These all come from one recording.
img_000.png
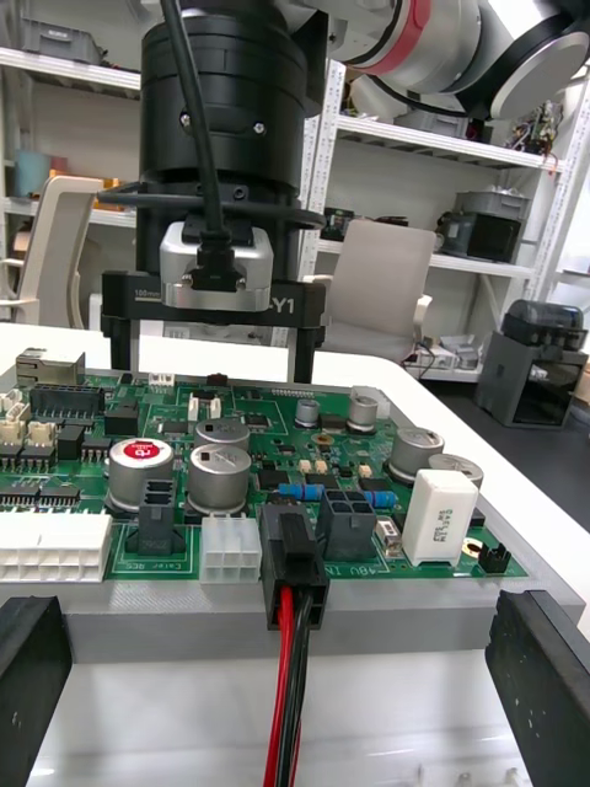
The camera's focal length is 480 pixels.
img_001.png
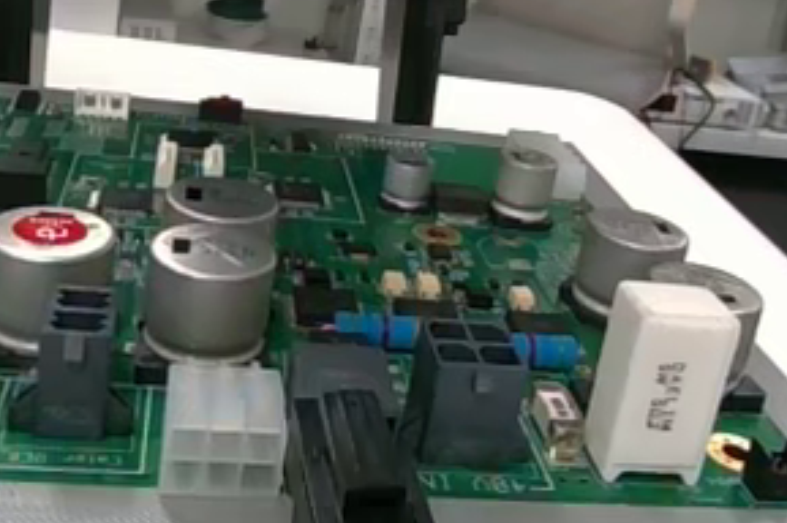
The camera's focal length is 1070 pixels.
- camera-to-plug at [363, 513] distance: 10.9 centimeters
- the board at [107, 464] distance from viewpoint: 12.8 centimeters
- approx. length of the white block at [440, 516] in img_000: 2.6 centimeters
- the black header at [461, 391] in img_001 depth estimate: 13.5 centimeters
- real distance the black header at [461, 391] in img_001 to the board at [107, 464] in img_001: 4.4 centimeters
